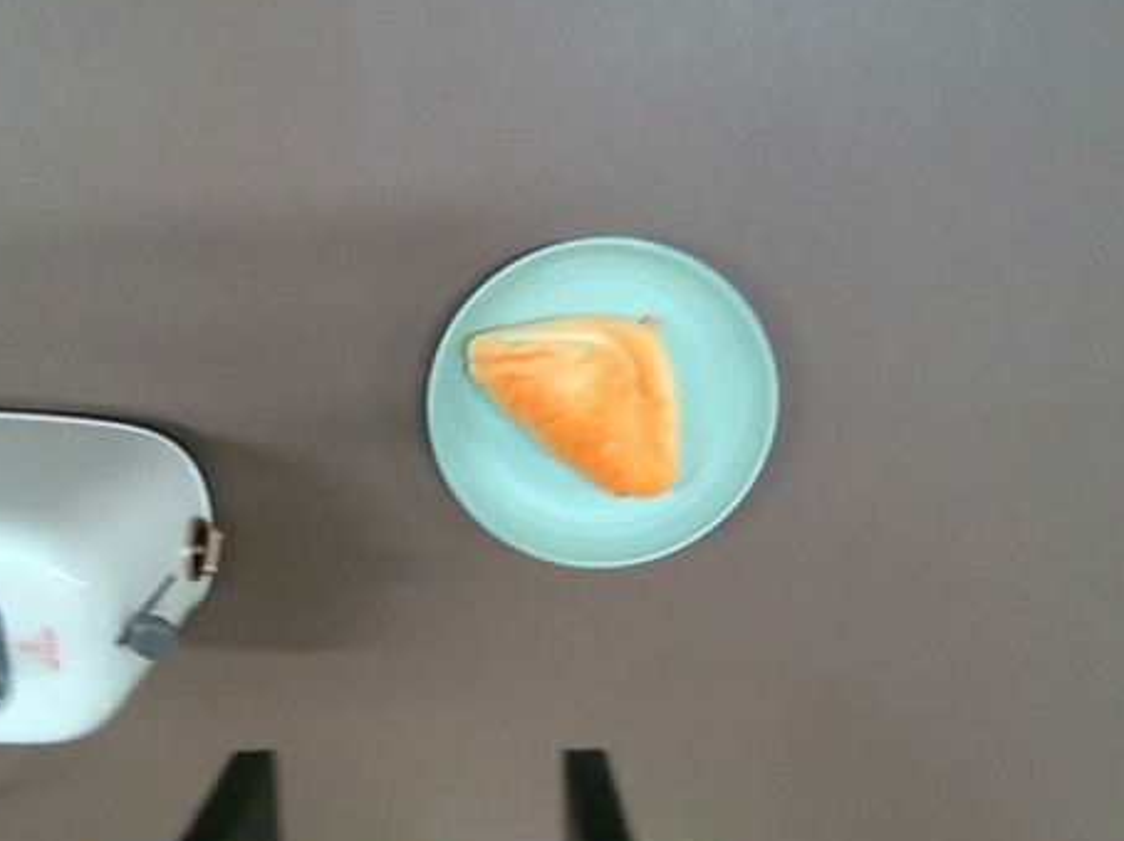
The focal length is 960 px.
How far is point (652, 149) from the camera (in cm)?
51.9
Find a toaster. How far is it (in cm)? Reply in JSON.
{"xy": [75, 518], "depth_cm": 47.5}
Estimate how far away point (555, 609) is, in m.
0.620
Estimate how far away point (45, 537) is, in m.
0.457
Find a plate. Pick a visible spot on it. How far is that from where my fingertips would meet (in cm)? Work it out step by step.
Where the fingertips would meet: at (426, 773), depth ~ 15.5 cm
Plate: at (511, 486), depth ~ 58.2 cm
Forward = object depth - fingertip depth = 58.2 - 15.5 = 42.7 cm
Right of the fingertips ~ 2.5 cm
Down from the fingertips ~ -2.9 cm
Straight-line distance = sqrt(forward**2 + right**2 + down**2) = sqrt(42.7**2 + 2.5**2 + (-2.9)**2) = 42.9 cm
